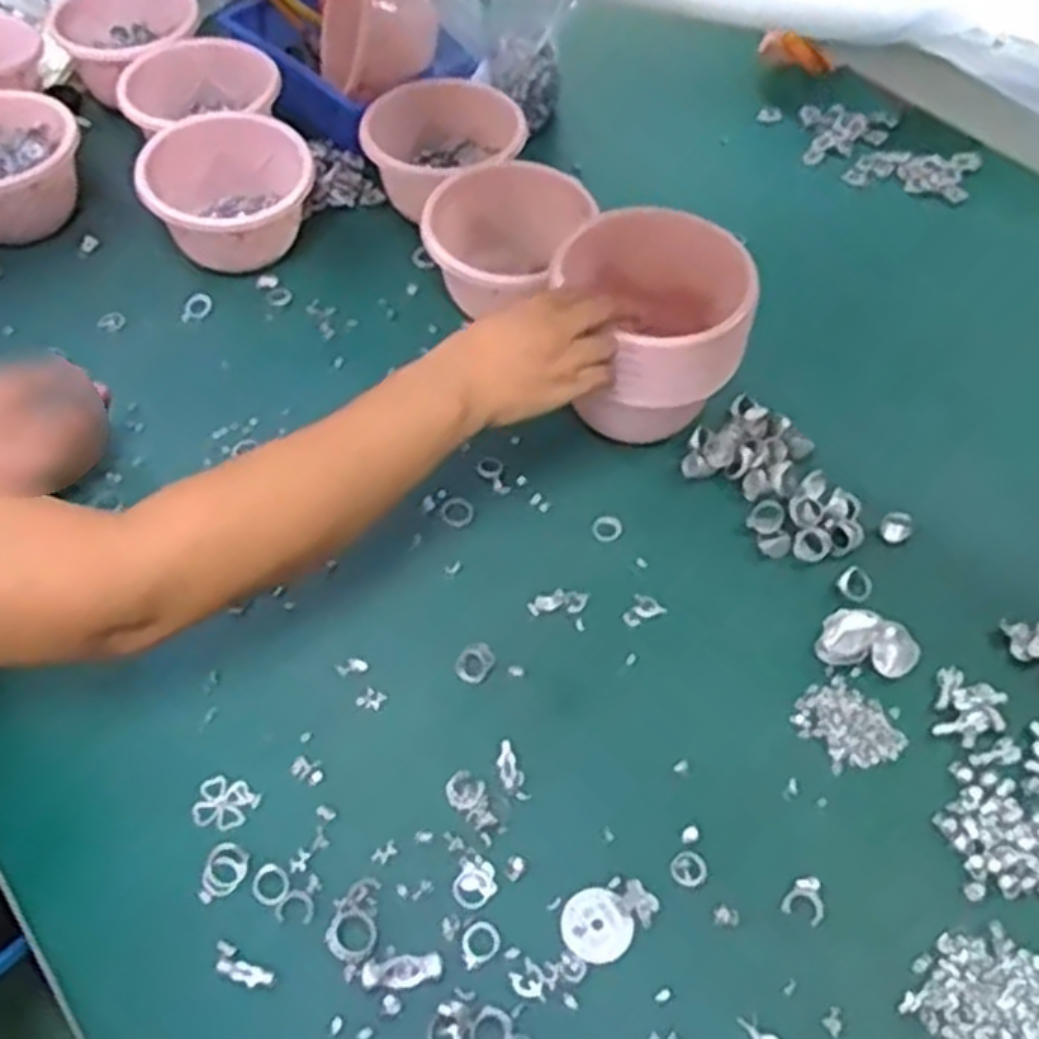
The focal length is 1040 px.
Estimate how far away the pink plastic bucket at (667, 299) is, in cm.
80.7
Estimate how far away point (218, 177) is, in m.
0.898
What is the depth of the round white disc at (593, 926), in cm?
62.6
